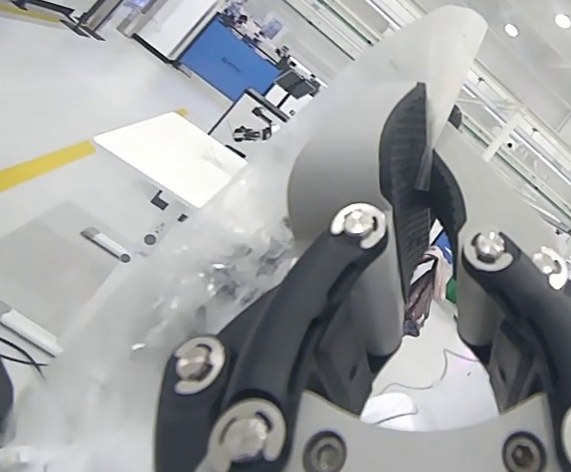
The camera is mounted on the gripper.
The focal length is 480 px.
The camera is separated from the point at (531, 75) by 8.9 m.
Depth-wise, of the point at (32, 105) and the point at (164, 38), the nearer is the point at (32, 105).
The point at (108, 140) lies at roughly 1.5 m from the camera.
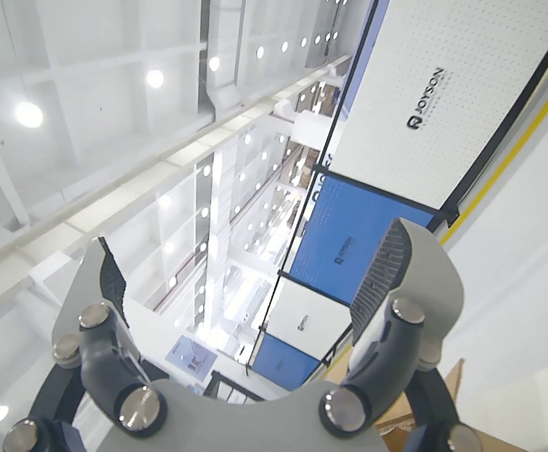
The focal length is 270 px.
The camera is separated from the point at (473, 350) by 1.4 m.
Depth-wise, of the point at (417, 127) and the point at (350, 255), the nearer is the point at (417, 127).
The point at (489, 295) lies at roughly 1.5 m from the camera.
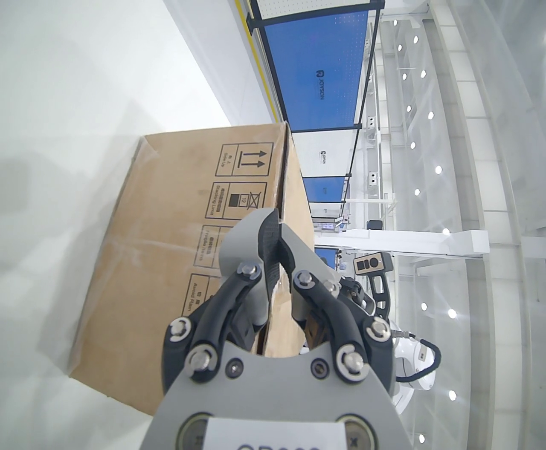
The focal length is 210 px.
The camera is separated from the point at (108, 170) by 0.2 m.
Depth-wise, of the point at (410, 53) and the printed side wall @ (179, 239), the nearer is the printed side wall @ (179, 239).
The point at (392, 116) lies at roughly 8.5 m from the camera.
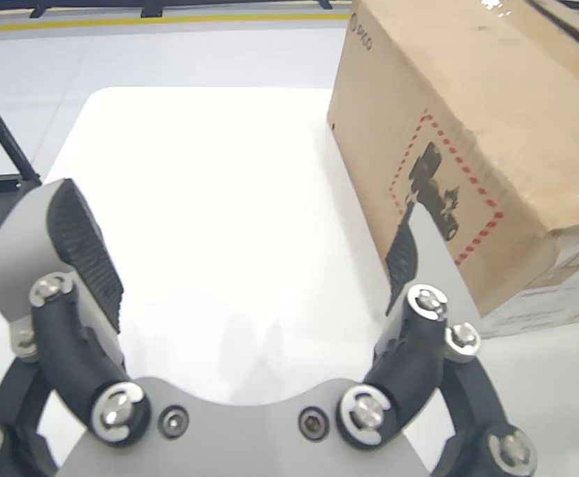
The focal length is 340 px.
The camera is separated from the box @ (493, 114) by 0.2 m.
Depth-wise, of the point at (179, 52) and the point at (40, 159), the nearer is the point at (40, 159).
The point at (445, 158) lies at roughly 0.2 m from the camera.
